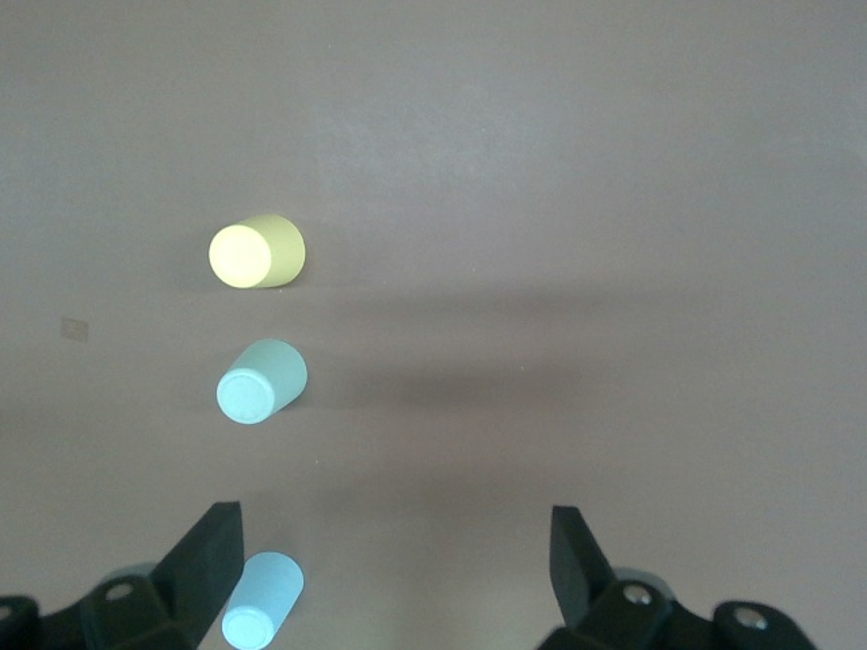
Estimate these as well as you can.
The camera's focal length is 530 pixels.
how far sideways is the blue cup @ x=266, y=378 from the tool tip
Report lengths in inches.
5.8 in to the left
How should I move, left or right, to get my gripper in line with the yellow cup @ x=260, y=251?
Left
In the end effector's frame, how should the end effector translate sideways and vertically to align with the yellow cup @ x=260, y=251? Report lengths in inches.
5.7 in to the left, 3.6 in up
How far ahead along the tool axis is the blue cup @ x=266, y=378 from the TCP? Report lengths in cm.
About 33.4 cm
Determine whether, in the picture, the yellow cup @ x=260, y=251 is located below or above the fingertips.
Above
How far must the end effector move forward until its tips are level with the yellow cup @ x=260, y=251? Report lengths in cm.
About 31.8 cm
